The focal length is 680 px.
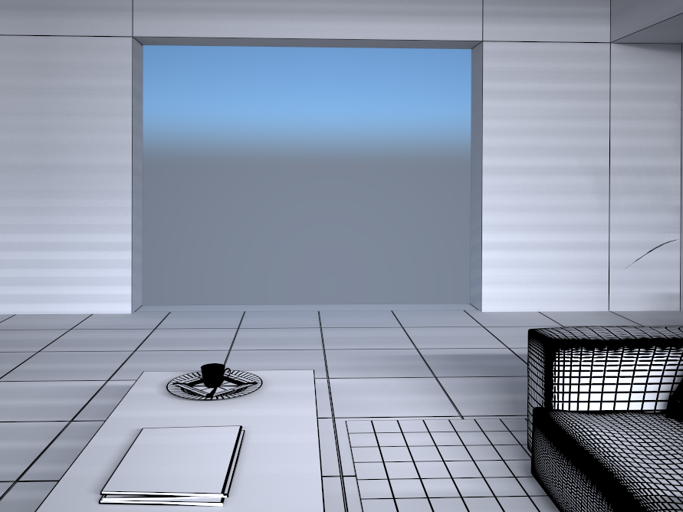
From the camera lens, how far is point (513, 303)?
567 cm

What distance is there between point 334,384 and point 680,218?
11.7 ft

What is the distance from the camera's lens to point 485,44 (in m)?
5.39

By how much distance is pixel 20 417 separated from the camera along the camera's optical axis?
3234 millimetres

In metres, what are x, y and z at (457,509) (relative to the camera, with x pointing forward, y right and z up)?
(2.43, 0.39, -0.85)

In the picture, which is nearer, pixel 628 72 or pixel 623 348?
pixel 623 348

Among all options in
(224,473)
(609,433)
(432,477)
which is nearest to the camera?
(224,473)

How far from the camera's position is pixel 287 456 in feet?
6.18

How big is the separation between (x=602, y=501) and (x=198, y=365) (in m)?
2.63

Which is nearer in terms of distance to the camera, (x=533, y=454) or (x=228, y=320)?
(x=533, y=454)

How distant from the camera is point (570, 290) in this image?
5.69 meters

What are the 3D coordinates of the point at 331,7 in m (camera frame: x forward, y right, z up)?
(5.28, -0.08, 2.01)

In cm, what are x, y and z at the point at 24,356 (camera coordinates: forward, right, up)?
(424, -196, -62)

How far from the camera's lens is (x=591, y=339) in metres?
2.52

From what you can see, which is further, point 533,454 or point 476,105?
point 476,105

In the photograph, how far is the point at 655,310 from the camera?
576 cm

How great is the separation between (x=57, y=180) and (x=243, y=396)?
12.1 ft

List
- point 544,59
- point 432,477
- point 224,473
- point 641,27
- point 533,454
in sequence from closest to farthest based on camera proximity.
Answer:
point 224,473, point 533,454, point 432,477, point 641,27, point 544,59

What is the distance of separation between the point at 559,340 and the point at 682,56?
4115 mm

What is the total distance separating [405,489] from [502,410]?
992 mm

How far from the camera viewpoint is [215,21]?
5.23 m

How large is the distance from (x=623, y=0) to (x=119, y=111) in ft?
13.5

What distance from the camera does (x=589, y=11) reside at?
17.7 ft
